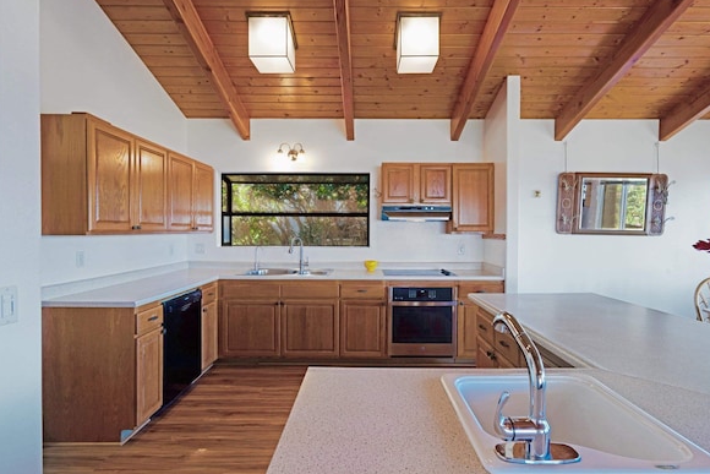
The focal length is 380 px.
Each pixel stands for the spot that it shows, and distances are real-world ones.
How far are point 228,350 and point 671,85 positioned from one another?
16.3 ft

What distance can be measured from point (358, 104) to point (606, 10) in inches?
89.6

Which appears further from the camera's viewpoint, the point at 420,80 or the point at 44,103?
the point at 420,80

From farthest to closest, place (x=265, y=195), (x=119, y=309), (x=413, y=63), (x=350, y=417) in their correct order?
1. (x=265, y=195)
2. (x=413, y=63)
3. (x=119, y=309)
4. (x=350, y=417)

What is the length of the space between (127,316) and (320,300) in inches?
66.3

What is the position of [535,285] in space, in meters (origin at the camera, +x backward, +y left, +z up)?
(-4.21, -2.02, -0.55)

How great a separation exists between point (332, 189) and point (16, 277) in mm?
3254

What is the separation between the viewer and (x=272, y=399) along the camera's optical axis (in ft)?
9.94

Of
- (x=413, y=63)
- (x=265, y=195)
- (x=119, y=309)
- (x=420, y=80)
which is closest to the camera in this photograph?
(x=119, y=309)

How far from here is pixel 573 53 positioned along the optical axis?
3.25 metres

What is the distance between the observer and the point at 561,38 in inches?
123

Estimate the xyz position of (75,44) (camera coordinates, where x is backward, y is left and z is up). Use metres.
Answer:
(-2.77, 1.97, 1.36)

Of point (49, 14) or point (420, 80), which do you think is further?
point (420, 80)

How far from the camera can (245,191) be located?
4.50m

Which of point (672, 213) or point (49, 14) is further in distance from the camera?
point (672, 213)

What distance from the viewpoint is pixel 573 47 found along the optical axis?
320 centimetres

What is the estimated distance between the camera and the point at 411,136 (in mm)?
4325

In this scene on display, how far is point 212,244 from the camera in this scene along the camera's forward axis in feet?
14.3

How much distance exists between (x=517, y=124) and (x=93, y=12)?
3.60 m

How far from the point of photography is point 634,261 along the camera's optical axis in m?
4.16

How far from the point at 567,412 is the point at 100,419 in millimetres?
2607

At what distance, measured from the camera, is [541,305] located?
7.03 feet

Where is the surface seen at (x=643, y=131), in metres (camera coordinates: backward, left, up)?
(-4.14, -3.19, 1.17)
